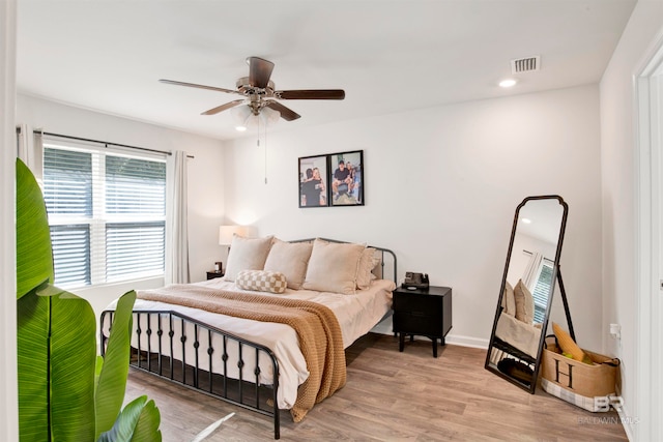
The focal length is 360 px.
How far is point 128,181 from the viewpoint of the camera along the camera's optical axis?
14.1 feet

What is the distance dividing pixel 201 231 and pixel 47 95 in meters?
2.32

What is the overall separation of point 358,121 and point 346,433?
329 cm

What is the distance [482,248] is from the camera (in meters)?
3.67

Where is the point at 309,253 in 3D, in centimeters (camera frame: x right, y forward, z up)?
(-25, 397, -36)

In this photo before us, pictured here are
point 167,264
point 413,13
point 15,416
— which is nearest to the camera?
point 15,416

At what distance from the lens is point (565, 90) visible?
3.32m

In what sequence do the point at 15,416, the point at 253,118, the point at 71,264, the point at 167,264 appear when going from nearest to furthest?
the point at 15,416 < the point at 253,118 < the point at 71,264 < the point at 167,264

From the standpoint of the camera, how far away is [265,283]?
11.7ft

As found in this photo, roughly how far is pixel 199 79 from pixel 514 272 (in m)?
3.27

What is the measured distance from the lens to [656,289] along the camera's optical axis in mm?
1913

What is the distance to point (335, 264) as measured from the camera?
3.63 metres

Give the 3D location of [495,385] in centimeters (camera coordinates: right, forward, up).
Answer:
(132, 289, -133)

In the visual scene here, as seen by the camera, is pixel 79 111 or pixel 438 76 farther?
pixel 79 111

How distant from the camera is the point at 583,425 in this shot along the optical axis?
2.31 metres

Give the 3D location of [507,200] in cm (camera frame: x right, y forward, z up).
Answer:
(175, 357, 21)

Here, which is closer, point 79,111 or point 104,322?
point 104,322

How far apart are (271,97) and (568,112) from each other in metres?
2.71

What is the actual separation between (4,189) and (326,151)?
13.9 feet

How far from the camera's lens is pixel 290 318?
2.52 metres

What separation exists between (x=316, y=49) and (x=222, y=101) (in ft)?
4.95

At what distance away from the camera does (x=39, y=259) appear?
0.55 metres

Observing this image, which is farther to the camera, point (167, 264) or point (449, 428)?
point (167, 264)
